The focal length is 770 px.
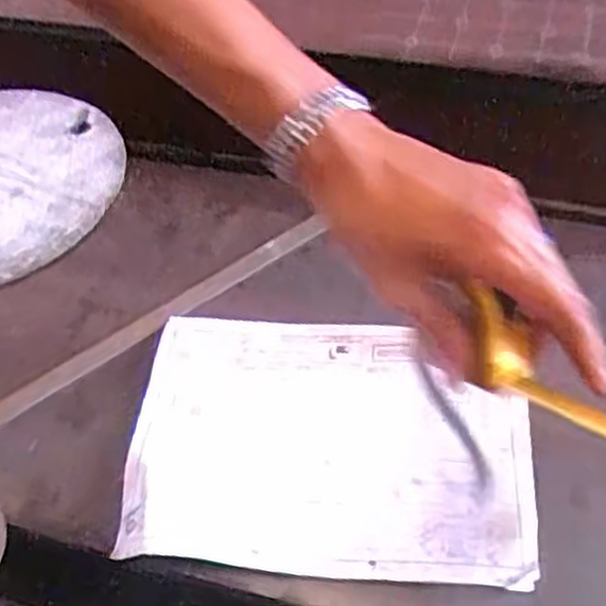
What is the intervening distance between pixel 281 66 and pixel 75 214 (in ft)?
1.581

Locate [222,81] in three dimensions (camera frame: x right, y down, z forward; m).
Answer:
(-0.035, -0.096, 0.334)

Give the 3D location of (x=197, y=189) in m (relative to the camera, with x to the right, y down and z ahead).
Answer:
(-0.110, -0.120, 0.812)

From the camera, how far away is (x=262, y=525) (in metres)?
0.536

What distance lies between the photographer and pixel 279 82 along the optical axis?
13.02 inches

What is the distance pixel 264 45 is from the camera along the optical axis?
1.100 feet

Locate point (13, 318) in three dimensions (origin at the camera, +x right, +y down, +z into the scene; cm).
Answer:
(-25.9, 1.4, 69.1)

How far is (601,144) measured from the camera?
0.996 meters

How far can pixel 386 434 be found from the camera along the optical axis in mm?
584

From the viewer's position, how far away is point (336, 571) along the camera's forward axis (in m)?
0.518

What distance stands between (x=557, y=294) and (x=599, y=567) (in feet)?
0.879

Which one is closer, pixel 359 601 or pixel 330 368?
pixel 359 601

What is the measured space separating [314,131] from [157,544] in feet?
1.063

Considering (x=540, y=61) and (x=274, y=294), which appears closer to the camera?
(x=274, y=294)

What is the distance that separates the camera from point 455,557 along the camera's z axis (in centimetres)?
50.9

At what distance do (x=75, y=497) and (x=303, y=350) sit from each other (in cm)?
20.9

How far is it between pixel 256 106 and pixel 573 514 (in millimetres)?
357

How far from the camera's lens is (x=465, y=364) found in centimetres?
38.2

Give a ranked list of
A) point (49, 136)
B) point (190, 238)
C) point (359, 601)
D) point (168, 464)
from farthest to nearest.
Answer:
point (49, 136)
point (190, 238)
point (168, 464)
point (359, 601)

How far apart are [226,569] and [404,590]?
12.0 cm

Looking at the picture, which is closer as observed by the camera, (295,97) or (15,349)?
(295,97)

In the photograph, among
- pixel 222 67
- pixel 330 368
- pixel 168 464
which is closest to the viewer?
pixel 222 67

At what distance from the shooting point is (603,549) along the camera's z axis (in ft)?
1.673
